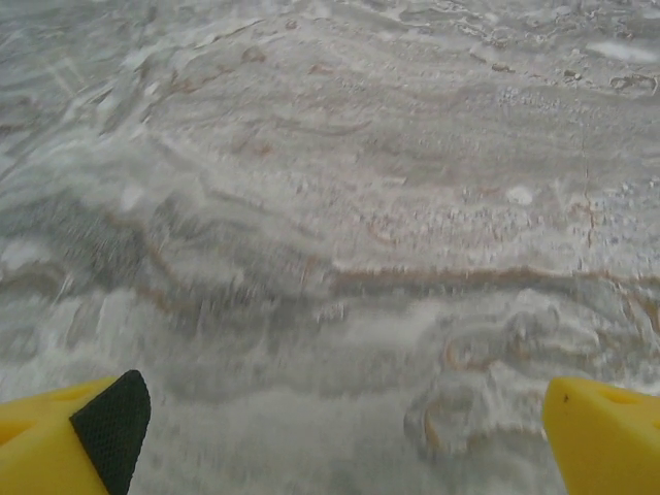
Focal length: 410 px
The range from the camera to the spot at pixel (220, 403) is 14.3 centimetres.
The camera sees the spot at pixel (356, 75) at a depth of 22.0 centimetres.
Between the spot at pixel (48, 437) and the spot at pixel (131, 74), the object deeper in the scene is the spot at pixel (131, 74).
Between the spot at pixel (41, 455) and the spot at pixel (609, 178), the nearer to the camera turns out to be the spot at pixel (41, 455).
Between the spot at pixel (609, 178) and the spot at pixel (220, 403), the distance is 18.5 centimetres.
